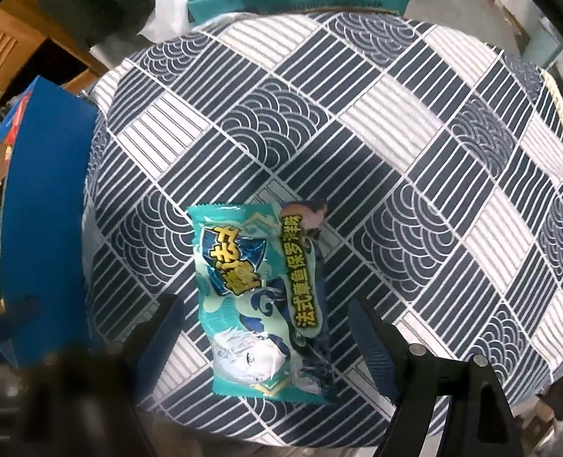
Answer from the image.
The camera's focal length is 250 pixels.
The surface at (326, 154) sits 0.185 metres from the camera.
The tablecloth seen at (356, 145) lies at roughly 0.182 metres from the camera.
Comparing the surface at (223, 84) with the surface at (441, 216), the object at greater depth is the surface at (223, 84).
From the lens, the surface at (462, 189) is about 0.166 metres away.
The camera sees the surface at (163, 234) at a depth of 0.190 metres.
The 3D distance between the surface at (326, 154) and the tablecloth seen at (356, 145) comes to 0.026 metres.
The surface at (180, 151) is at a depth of 0.195 metres.
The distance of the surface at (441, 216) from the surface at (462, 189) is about 0.035 metres.
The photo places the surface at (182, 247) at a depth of 0.189 metres.
